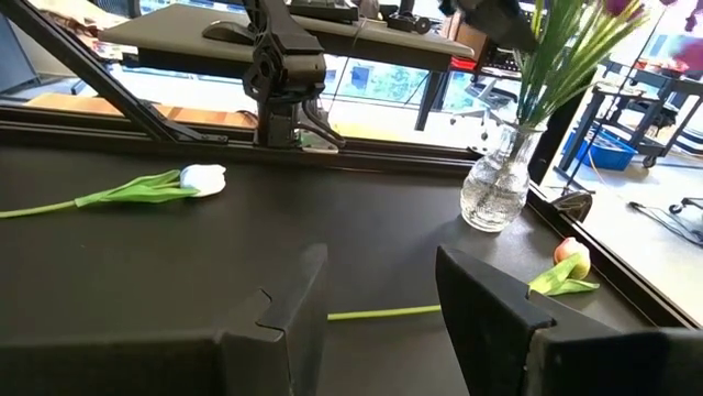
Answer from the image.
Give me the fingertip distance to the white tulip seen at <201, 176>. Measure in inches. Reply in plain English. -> Straight-line range from the fingertips to the white tulip seen at <201, 176>: 12.9 in.
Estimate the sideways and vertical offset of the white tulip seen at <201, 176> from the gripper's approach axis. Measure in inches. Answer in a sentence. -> The in-plane displacement from the gripper axis to the white tulip seen at <201, 176> amounts to 7.0 in to the left and 2.2 in down.
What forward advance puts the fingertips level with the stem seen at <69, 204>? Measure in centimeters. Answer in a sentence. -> The fingertips would draw even with the stem seen at <69, 204> after a forward move of 21.9 cm.
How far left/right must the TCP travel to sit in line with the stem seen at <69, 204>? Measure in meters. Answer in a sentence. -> Lining my fingers up with the stem seen at <69, 204> takes a sideways move of 0.287 m to the left.
